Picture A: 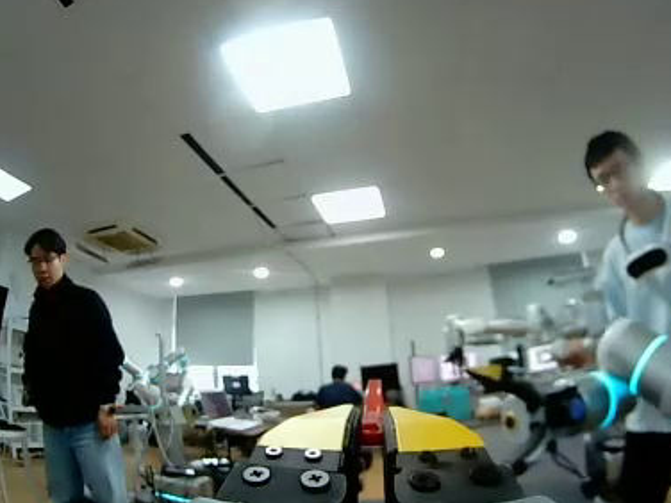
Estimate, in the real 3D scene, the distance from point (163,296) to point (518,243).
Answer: 17.6 feet
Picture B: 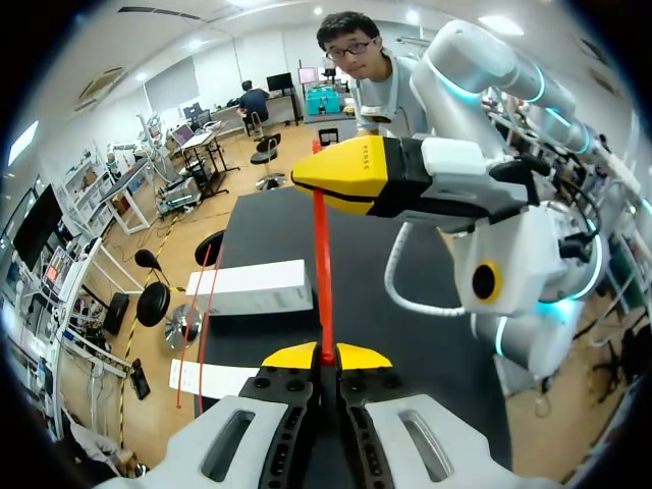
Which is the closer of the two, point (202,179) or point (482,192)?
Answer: point (482,192)
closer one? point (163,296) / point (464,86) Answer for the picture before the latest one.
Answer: point (464,86)
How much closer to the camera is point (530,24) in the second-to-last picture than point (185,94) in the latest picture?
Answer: 5.4 feet
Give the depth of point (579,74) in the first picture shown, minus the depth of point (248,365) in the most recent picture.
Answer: 4.8 feet
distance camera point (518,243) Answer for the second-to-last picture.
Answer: 14.5 feet
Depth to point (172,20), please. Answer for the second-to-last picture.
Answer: 4.8 feet
